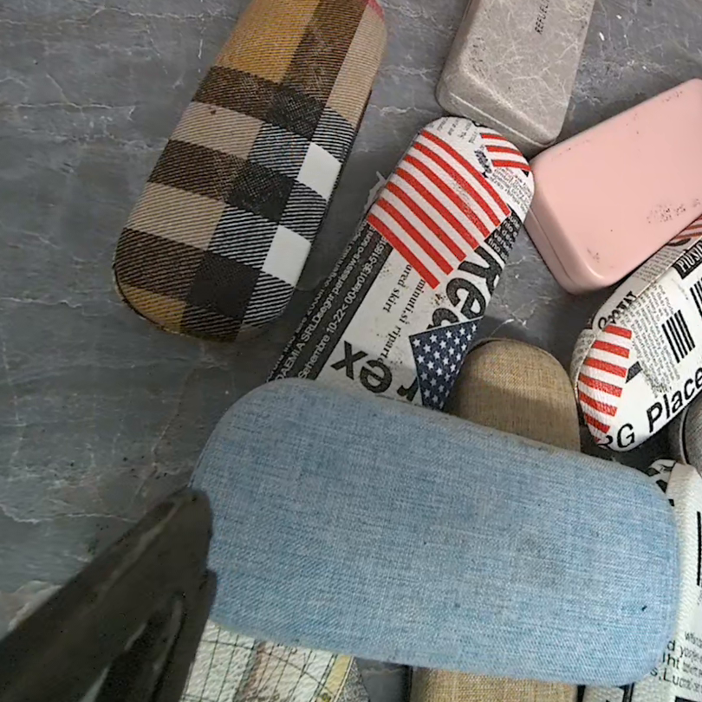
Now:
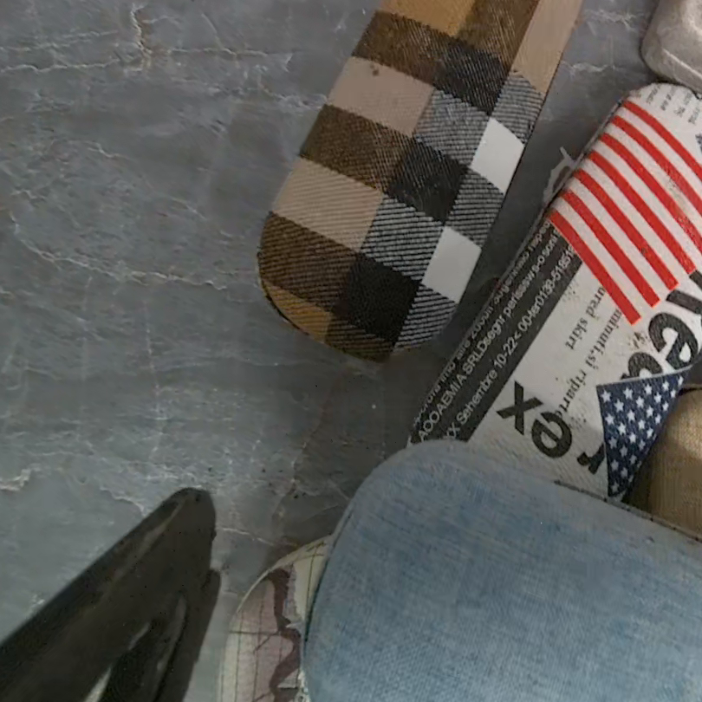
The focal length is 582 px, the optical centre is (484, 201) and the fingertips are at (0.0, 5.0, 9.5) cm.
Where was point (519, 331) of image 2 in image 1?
[346, 303]
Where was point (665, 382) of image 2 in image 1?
[461, 328]
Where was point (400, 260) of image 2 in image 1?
[243, 253]
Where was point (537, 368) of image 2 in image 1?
[362, 329]
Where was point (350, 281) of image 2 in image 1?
[200, 274]
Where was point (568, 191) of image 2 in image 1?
[380, 198]
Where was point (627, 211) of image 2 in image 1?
[425, 208]
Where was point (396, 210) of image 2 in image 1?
[236, 215]
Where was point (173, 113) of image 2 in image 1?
[22, 159]
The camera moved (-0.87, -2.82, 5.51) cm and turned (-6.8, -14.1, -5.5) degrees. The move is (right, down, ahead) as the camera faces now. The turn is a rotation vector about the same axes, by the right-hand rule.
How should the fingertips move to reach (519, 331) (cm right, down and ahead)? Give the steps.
Same point in image 1: (346, 303)
Lens distortion: small
Corrected for the turn = (346, 303) rotated by (6.8, 14.1, 5.5) degrees = (487, 224)
Disparity in y = 224 − 331 = -107 px
Pixels from centre = 224 − 201 = 23 px
Depth = (focal length × move down − pixels from centre × move ahead) ÷ disparity = (582 × (-2.82) − 23 × 5.51) ÷ (-107) = (-1641.24 − 126.73) ÷ (-107) = -1767.97 ÷ (-107) = 16.5 cm
Right of the camera ≈ 1.0 cm
Down from the camera ≈ 3.5 cm
From the fingertips = (right, down, depth) − fingertips = (1.0, 3.5, 16.5) − (0.0, 5.0, 9.5) = (1.0, -1.5, 7.0) cm
Between the fingers? no
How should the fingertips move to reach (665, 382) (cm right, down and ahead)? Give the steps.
Same point in image 1: (461, 328)
Lens distortion: small
Corrected for the turn = (461, 328) rotated by (6.8, 14.1, 5.5) degrees = (596, 263)
Disparity in y = 263 − 382 = -119 px
Pixels from centre = 263 − 201 = 62 px
Depth = (focal length × move down − pixels from centre × move ahead) ÷ disparity = (582 × (-2.82) − 62 × 5.51) ÷ (-119) = (-1641.24 − 341.62) ÷ (-119) = -1982.86 ÷ (-119) = 16.7 cm
Right of the camera ≈ 5.2 cm
Down from the camera ≈ 4.9 cm
From the fingertips = (right, down, depth) − fingertips = (5.2, 4.9, 16.7) − (0.0, 5.0, 9.5) = (5.2, -0.1, 7.2) cm
Between the fingers? no
